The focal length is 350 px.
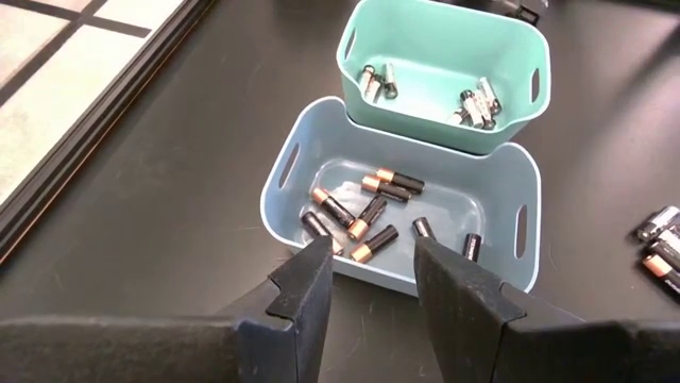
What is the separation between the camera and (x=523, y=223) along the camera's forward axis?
274 millimetres

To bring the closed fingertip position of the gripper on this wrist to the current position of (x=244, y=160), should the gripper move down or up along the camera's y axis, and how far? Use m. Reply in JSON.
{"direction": "up", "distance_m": 0.055}

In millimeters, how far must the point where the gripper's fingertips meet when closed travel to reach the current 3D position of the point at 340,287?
201

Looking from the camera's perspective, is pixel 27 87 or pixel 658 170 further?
pixel 27 87

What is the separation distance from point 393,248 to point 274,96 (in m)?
0.226

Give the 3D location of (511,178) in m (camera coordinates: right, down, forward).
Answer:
(0.144, -0.014, 0.293)

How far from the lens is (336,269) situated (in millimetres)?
284

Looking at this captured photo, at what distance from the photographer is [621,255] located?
1.067 feet

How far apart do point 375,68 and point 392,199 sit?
7.20 inches

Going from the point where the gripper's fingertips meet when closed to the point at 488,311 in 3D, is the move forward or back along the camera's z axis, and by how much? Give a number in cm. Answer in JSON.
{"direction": "back", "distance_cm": 4.7}

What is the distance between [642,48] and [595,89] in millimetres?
126

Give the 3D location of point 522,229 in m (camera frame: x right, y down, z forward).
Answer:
(0.142, 0.027, 0.271)

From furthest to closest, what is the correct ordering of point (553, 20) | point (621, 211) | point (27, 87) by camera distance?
point (27, 87), point (553, 20), point (621, 211)

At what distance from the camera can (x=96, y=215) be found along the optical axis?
324 millimetres

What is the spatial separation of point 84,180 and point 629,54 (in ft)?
2.248

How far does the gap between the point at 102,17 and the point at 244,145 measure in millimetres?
1894

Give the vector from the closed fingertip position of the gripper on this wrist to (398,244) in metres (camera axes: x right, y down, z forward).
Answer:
(0.041, 0.026, 0.207)

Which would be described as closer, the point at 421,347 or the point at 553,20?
the point at 421,347

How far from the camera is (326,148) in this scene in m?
0.342

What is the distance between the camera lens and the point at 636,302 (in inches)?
11.97

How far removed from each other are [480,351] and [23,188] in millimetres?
413

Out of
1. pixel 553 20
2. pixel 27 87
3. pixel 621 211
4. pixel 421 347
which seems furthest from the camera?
pixel 27 87

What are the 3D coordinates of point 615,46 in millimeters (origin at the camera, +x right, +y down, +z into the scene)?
(379, -206, 473)

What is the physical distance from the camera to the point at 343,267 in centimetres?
26.7

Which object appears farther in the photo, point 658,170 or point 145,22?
point 145,22

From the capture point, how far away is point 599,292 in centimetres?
30.7

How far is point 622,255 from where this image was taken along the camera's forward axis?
32.5 centimetres
